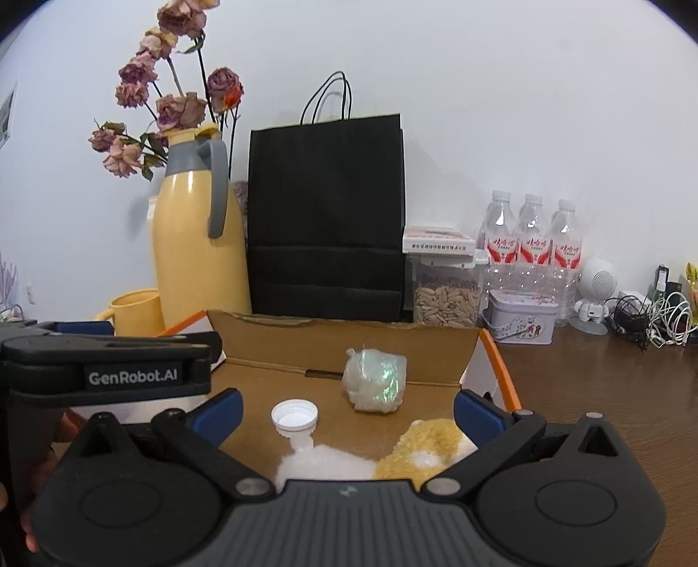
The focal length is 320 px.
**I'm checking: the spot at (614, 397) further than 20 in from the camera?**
No

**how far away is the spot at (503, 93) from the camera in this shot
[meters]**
I'd say 0.434 m.

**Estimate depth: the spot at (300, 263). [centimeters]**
Depth: 50.8 cm.

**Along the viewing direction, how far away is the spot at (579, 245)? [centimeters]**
That's 44.8 cm.

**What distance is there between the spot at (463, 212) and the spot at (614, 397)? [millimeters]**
The distance is about 392 mm.

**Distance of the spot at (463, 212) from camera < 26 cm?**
No

